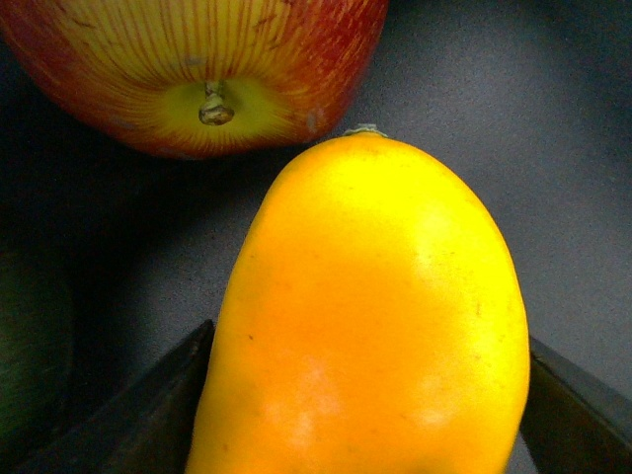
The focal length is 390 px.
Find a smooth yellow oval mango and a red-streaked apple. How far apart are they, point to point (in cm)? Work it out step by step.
Smooth yellow oval mango: at (365, 317), depth ≈ 6.6 cm
Red-streaked apple: at (187, 69), depth ≈ 6.2 cm
Gap across the image ≈ 4.9 cm
Depth gap = 6.6 - 6.2 = 0.4 cm
Straight-line distance = √(gap across the image² + depth gap²) = √(4.9² + 0.4²) = 4.9 cm
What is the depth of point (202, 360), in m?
0.086
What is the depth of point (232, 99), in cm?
7.5
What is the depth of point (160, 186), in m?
0.112
